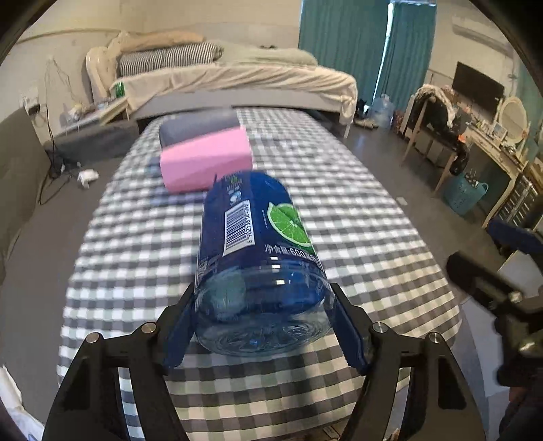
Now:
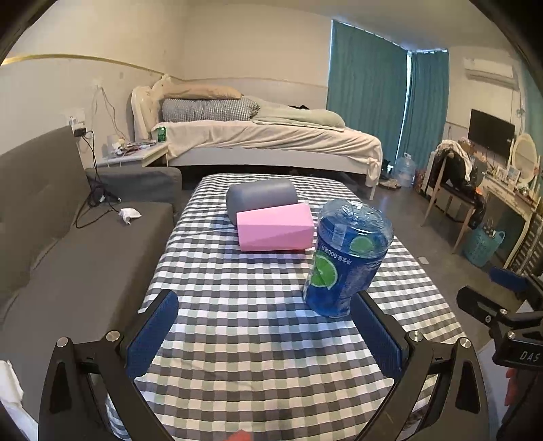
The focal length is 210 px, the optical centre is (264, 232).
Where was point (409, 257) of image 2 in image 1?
[383, 193]
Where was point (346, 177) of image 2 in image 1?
[319, 115]
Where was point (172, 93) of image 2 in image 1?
[129, 48]
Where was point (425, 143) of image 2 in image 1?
[405, 87]
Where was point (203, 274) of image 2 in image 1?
[128, 227]
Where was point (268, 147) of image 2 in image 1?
[232, 87]
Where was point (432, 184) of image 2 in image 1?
[411, 126]
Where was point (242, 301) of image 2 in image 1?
[163, 254]
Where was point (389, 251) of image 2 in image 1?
[357, 184]
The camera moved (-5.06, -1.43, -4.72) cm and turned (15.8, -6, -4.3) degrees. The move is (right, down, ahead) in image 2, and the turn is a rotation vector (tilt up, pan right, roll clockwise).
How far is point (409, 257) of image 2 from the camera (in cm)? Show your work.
Match in image 1: (383, 193)
Lens distortion: too large to triangulate
Depth ≈ 29.4 cm
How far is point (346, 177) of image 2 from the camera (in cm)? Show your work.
Match in image 1: (319, 115)
Lens distortion: too large to triangulate
Depth ≈ 211.8 cm
